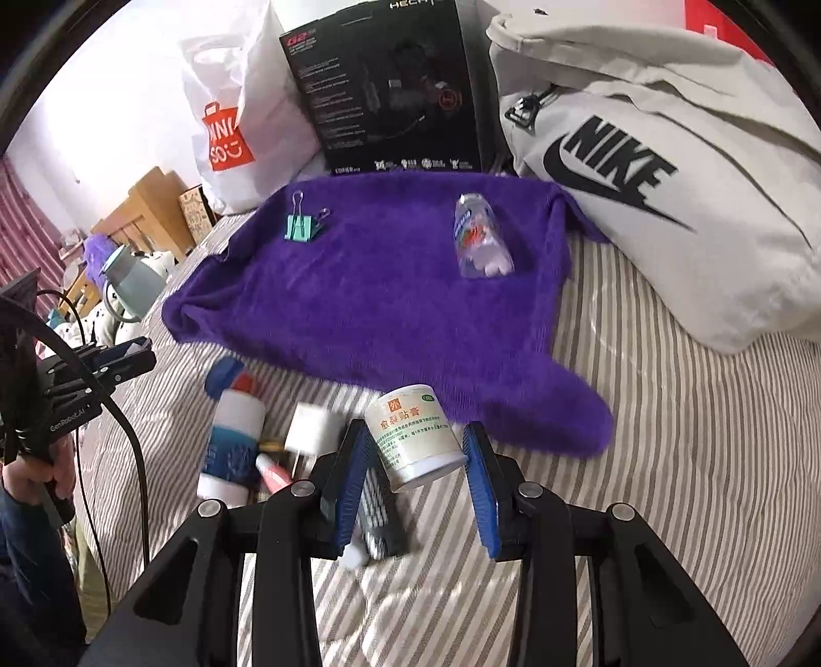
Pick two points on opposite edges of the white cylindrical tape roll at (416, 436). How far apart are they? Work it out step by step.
Real span ≈ 2.6 cm
Opposite edges: (380, 450), (447, 420)
Apparent span = √((447 - 380)² + (450 - 420)²) = 73 px
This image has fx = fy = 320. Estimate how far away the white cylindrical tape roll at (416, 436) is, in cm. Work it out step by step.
Distance = focal length × real span / apparent span = 320 × 2.6 / 73 = 11.4 cm
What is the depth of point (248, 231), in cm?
30.5
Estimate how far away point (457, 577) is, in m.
0.130
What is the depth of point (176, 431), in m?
0.218
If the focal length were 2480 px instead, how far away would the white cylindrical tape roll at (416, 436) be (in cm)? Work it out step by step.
Distance = focal length × real span / apparent span = 2480 × 2.6 / 73 = 88.3 cm
